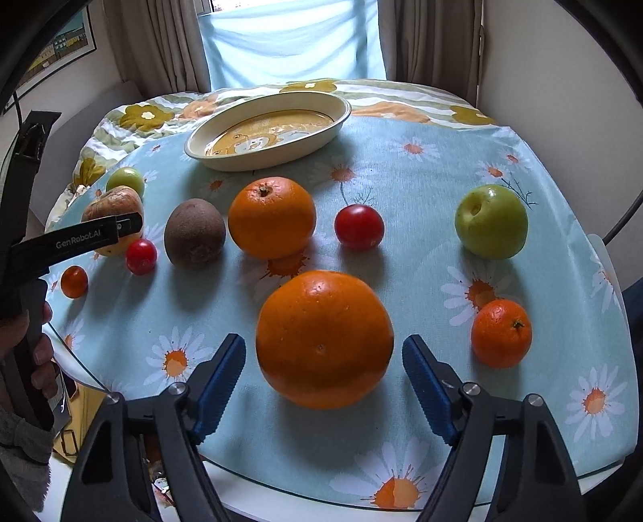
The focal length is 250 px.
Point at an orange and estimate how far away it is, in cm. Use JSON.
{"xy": [324, 330], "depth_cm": 8.6}
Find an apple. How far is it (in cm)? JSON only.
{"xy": [490, 216], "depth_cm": 12.0}
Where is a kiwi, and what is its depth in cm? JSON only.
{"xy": [195, 229], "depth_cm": 14.7}
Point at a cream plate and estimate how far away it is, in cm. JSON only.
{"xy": [275, 129], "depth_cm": 27.3}
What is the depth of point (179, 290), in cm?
16.2
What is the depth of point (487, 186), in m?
0.131
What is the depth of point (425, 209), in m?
0.182
